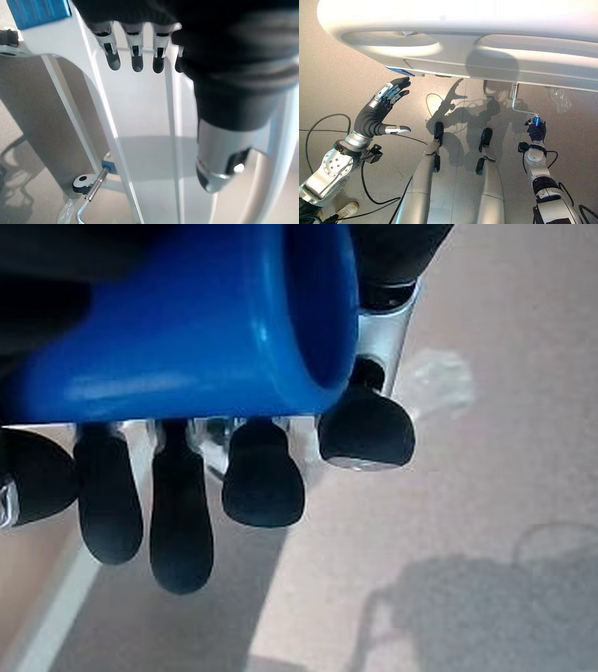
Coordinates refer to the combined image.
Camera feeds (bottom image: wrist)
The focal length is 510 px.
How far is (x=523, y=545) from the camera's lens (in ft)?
1.721

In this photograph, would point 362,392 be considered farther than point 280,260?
Yes

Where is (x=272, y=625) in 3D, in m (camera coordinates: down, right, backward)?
(0.186, -0.026, -0.527)

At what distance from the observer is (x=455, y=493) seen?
0.570 m

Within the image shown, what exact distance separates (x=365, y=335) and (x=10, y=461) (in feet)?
0.293

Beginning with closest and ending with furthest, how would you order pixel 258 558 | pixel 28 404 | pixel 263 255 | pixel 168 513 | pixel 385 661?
1. pixel 263 255
2. pixel 28 404
3. pixel 168 513
4. pixel 385 661
5. pixel 258 558

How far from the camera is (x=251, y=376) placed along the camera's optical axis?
0.227ft

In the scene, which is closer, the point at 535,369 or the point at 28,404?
the point at 28,404

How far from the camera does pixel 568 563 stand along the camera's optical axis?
0.505 m

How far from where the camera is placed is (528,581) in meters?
0.503

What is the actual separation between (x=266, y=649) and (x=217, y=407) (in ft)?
1.596

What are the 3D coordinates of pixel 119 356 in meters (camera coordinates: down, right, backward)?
(-0.013, -0.025, -0.072)

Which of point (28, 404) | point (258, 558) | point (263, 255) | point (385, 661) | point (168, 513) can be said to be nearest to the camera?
point (263, 255)

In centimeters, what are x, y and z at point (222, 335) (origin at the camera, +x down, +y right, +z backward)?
(-1.4, -1.0, -6.5)

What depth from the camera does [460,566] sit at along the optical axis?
0.526m

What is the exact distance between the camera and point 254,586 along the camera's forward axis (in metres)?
0.557

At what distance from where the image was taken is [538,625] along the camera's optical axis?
478mm

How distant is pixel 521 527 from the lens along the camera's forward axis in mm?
534

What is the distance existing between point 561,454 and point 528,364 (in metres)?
0.121

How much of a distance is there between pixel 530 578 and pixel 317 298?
1.622 ft

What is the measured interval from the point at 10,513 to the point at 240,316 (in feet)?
0.224

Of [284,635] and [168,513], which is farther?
[284,635]

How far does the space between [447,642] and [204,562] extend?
16.56 inches
